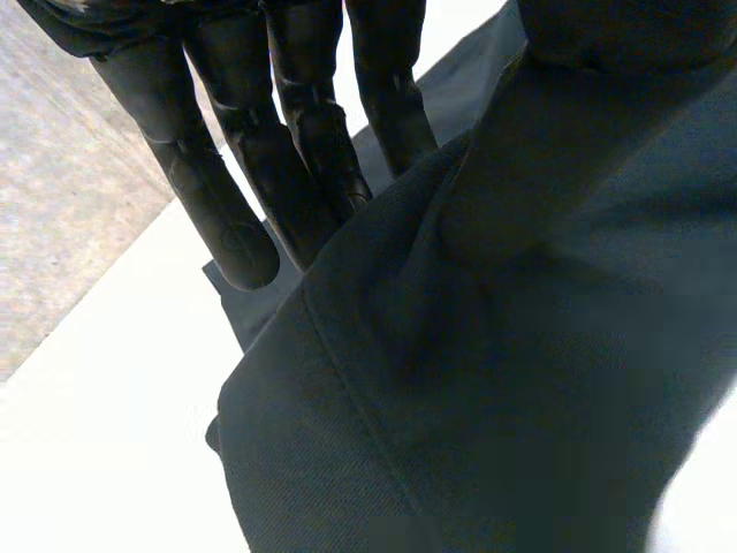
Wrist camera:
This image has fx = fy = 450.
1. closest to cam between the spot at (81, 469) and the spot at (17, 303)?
spot at (81, 469)
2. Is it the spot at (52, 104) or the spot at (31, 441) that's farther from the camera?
spot at (52, 104)
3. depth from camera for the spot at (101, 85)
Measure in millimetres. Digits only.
527
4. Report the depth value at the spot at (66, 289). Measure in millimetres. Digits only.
541
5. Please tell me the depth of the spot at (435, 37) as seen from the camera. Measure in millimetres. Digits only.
515
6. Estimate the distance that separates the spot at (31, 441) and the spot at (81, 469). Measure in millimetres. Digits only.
89
